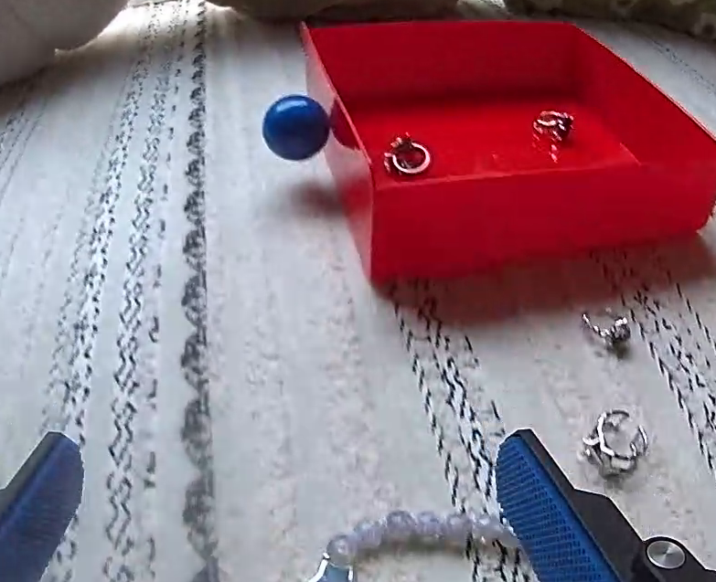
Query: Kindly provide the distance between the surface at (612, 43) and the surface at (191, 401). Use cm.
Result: I get 50.0 cm.
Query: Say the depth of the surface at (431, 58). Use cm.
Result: About 34.8 cm from the camera.
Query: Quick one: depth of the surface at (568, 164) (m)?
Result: 0.313 m from the camera.
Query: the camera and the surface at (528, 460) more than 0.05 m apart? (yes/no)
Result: yes
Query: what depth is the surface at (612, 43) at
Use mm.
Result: It's roughly 471 mm from the lens.
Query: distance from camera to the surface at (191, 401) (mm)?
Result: Depth: 203 mm.
